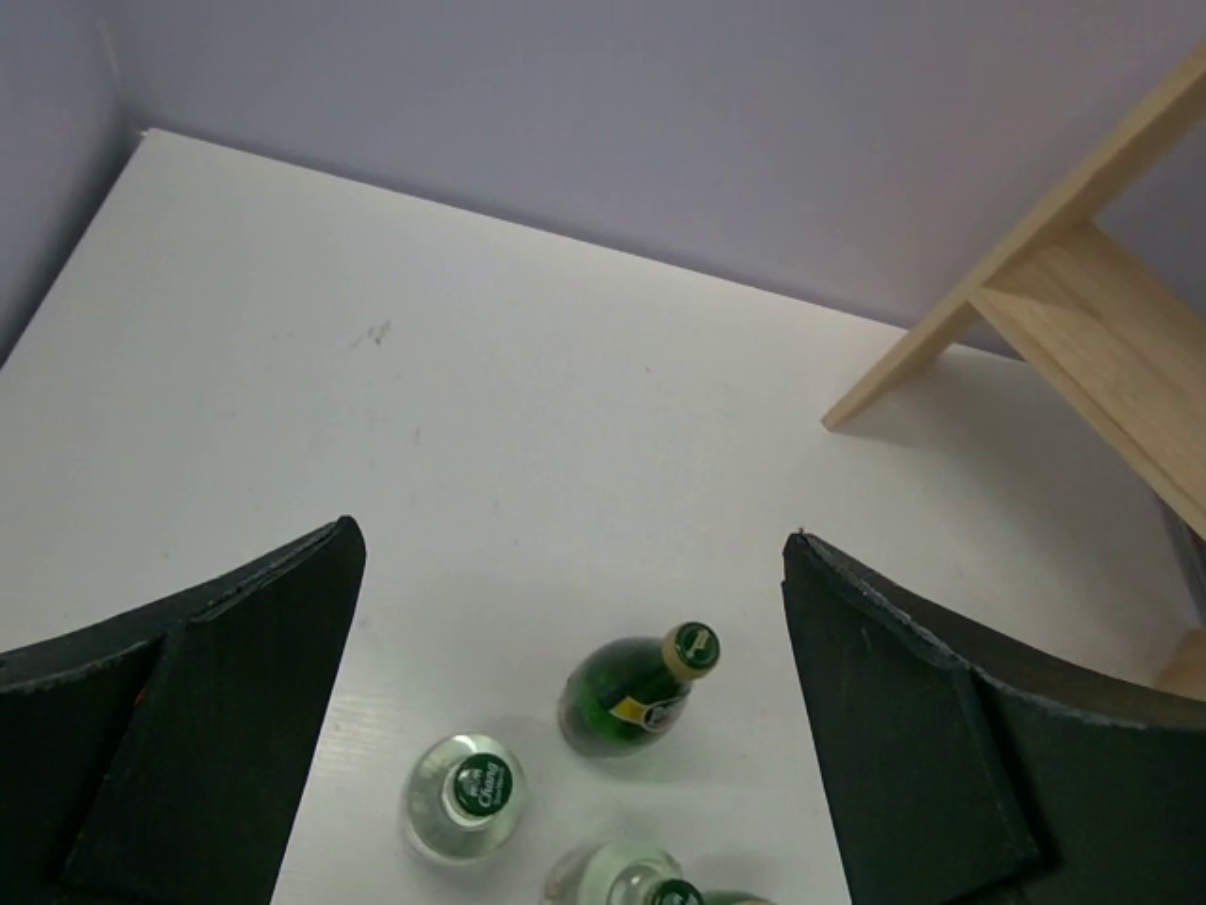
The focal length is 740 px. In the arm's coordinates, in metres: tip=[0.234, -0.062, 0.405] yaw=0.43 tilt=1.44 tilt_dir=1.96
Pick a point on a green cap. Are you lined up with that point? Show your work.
Green cap: pixel (483, 783)
Spot straight below the gripper: (427, 758)
Error right in the picture ≈ 0.022 m
Error up in the picture ≈ -0.016 m
Picture right, in the arm's axes = (cos(yaw), sin(yaw)) = (cos(0.43), sin(0.43)) = (0.909, 0.417)
Picture up, in the arm's axes = (-sin(yaw), cos(yaw)) = (-0.417, 0.909)
Move = error right × picture right + error up × picture up = 0.022 × (0.909, 0.417) + (-0.016) × (-0.417, 0.909) = (0.027, -0.005) m
Goal = tip + move = (0.234, -0.062) + (0.027, -0.005) = (0.261, -0.067) m
Length of the move = √(0.027² + (-0.005)²) = 0.027 m
Lined up (within 0.02 m)? 0.027 ≥ 0.02, so no
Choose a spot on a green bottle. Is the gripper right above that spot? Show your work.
Green bottle: pixel (626, 696)
Spot straight below the gripper: (427, 758)
Error right in the picture ≈ 0.108 m
Error up in the picture ≈ 0.041 m
Picture right, in the arm's axes = (cos(yaw), sin(yaw)) = (cos(0.43), sin(0.43)) = (0.909, 0.417)
Picture up, in the arm's axes = (-sin(yaw), cos(yaw)) = (-0.417, 0.909)
Move = error right × picture right + error up × picture up = 0.108 × (0.909, 0.417) + 0.041 × (-0.417, 0.909) = (0.081, 0.082) m
Goal = tip + move = (0.234, -0.062) + (0.081, 0.082) = (0.315, 0.020) m
Length of the move = √(0.081² + 0.082²) = 0.115 m
Lined up (within 0.02 m)? 0.115 ≥ 0.02, so no
